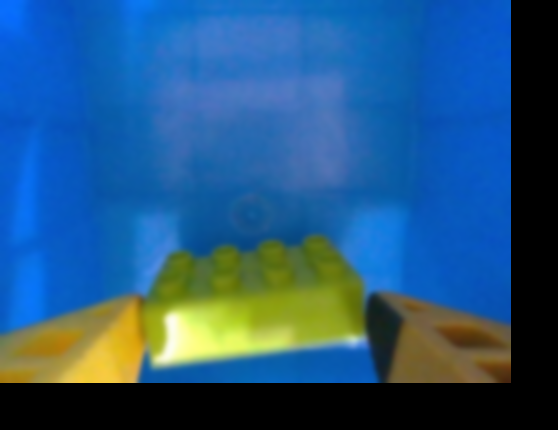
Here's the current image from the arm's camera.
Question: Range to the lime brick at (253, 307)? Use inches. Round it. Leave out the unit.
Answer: 3

